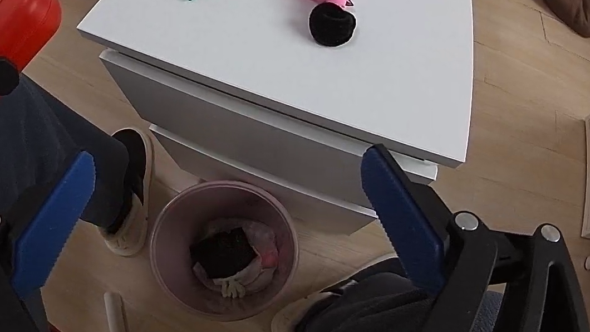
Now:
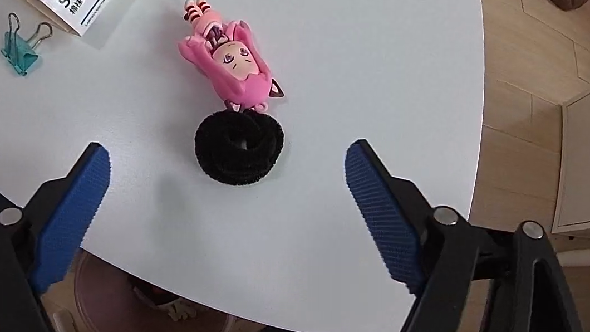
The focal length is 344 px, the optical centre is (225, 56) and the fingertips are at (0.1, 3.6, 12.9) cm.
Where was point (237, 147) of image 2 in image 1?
[332, 19]
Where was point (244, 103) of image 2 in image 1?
[333, 2]
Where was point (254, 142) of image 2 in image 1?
[341, 17]
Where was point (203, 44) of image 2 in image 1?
out of view
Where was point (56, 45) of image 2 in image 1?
out of view
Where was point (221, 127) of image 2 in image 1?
[322, 10]
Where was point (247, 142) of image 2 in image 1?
[338, 17]
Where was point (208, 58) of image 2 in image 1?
out of view
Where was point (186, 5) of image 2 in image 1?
out of view
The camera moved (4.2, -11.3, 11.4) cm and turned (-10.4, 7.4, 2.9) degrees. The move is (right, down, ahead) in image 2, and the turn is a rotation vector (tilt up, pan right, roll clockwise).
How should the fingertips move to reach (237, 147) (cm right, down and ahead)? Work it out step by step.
In image 1: (332, 19)
Lens distortion: small
With the camera's turn undone = (332, 19) rotated by (10.4, -7.4, -2.9) degrees = (284, -48)
Disparity in y = -48 - 147 = -195 px
Pixels from centre = -48 - 56 = -104 px
Depth = (focal length * move down - pixels from centre * move ahead) / disparity = (344 * (-11.3) - (-104) * 11.4) / (-195) = (-3887.2 - (-1185.6)) / (-195) = -2701.6 / (-195) = 13.9 cm
Right of the camera = (x - centre x) * depth / focal length = (237 - 225) * 13.9 / 344 = 0.5 cm
Down from the camera = (y - centre y) * depth / focal length = (147 - 56) * 13.9 / 344 = 3.7 cm
From the fingertips = (right, down, depth) - fingertips = (0.5, 3.7, 13.9) - (0.1, 3.6, 12.9) = (0.4, 0.1, 1.0) cm
Between the fingers? maybe
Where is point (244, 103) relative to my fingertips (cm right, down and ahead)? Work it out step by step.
In image 1: (333, 2)
Lens distortion: small
With the camera's turn undone = (333, 2) rotated by (10.4, -7.4, -2.9) degrees = (285, -66)
Disparity in y = -66 - 103 = -169 px
Pixels from centre = -66 - 56 = -122 px
Depth = (focal length * move down - pixels from centre * move ahead) / disparity = (344 * (-11.3) - (-122) * 11.4) / (-169) = (-3887.2 - (-1390.8)) / (-169) = -2496.4 / (-169) = 14.8 cm
Right of the camera = (x - centre x) * depth / focal length = (244 - 225) * 14.8 / 344 = 0.8 cm
Down from the camera = (y - centre y) * depth / focal length = (103 - 56) * 14.8 / 344 = 2.0 cm
From the fingertips = (right, down, depth) - fingertips = (0.8, 2.0, 14.8) - (0.1, 3.6, 12.9) = (0.7, -1.6, 1.9) cm
Between the fingers? no
